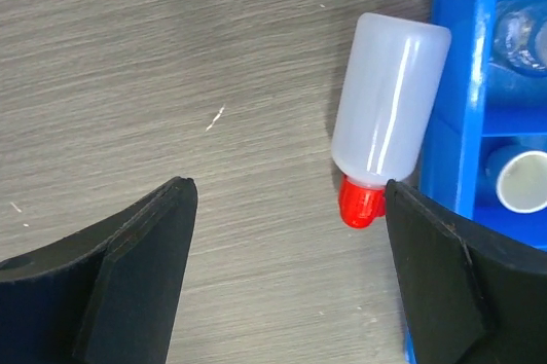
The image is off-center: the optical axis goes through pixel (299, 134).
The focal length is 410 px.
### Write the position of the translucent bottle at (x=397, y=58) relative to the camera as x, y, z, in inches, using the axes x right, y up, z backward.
(2.3, 1.8, -9.4)

